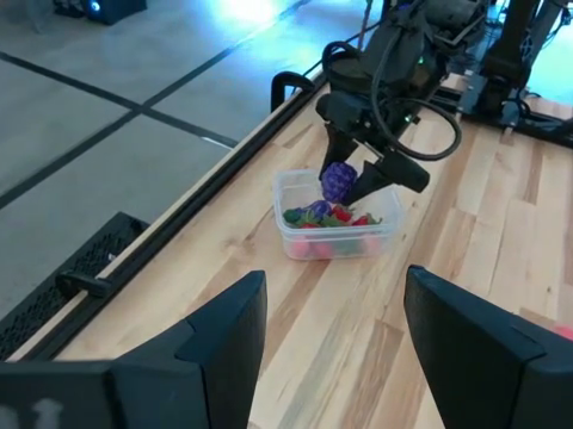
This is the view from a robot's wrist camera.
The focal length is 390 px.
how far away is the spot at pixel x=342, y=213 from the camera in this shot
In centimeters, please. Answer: The depth is 59.4 cm.
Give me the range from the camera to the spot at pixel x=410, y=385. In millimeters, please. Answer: Maybe 449 mm.
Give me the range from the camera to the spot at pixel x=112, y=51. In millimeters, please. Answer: Looks like 2877 mm.
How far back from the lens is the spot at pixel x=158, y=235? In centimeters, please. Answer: I'd say 57.8 cm.
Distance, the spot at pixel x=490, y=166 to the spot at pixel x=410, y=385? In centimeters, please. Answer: About 48.4 cm.
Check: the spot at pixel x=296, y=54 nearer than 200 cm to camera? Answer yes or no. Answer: no
